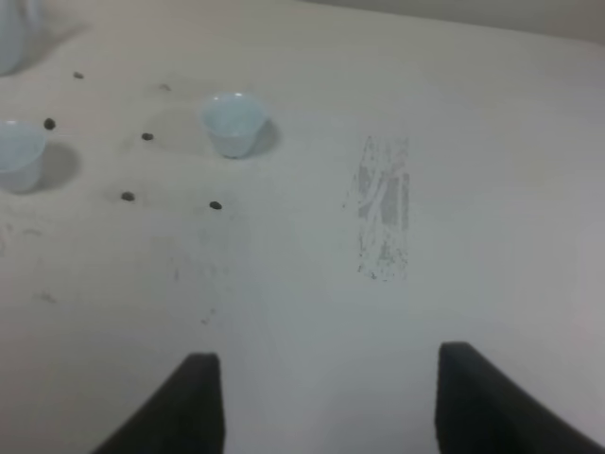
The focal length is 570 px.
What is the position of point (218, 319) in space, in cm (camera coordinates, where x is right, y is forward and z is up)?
(-5.5, 38.6, -6.0)

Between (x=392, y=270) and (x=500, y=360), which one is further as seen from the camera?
(x=392, y=270)

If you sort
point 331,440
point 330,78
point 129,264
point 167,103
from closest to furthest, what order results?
point 331,440 → point 129,264 → point 167,103 → point 330,78

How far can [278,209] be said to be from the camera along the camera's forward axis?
0.451 meters

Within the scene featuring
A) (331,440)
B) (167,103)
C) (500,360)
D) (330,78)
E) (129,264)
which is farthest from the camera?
(330,78)

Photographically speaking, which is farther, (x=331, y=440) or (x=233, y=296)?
(x=233, y=296)

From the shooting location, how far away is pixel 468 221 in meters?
0.450

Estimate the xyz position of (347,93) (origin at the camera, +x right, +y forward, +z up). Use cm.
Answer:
(4.5, 55.0, 13.3)

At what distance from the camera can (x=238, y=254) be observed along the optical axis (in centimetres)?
42.1

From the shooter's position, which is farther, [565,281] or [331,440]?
[565,281]

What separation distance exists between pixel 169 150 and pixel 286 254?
0.491 feet

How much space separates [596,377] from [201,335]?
25.7 centimetres

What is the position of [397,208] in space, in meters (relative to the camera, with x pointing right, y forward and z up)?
(0.078, 0.457, 0.018)

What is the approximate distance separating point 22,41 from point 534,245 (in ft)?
1.650

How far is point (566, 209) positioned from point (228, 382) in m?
0.301

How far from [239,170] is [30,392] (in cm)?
22.7

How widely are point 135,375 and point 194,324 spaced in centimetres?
4.9

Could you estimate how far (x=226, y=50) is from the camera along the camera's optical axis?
588 millimetres

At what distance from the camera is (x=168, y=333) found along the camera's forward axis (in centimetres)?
37.8

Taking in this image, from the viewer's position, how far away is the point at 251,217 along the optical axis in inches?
17.53

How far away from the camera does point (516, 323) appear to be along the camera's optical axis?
39.2cm

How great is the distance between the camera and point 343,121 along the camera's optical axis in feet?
1.718

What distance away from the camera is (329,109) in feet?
1.751
